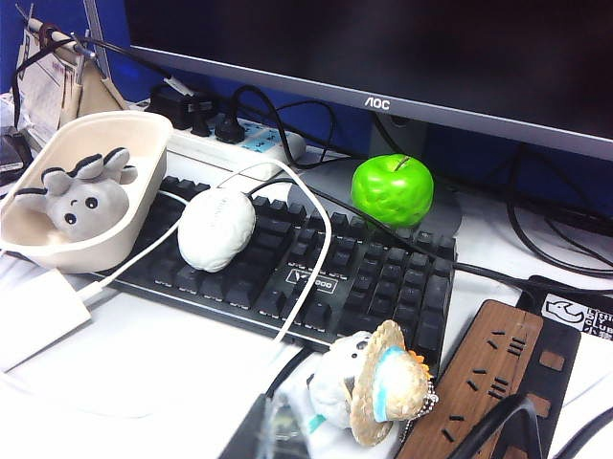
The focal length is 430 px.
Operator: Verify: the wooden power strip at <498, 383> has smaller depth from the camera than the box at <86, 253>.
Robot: Yes
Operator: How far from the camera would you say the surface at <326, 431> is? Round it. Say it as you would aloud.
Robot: Twenty-eight centimetres
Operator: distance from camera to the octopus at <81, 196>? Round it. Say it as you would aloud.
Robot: Thirty-five centimetres
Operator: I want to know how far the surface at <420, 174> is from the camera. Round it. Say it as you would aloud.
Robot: Forty-one centimetres
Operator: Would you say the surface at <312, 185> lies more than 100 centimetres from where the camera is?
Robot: No
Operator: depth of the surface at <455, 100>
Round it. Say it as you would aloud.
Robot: Thirty-seven centimetres
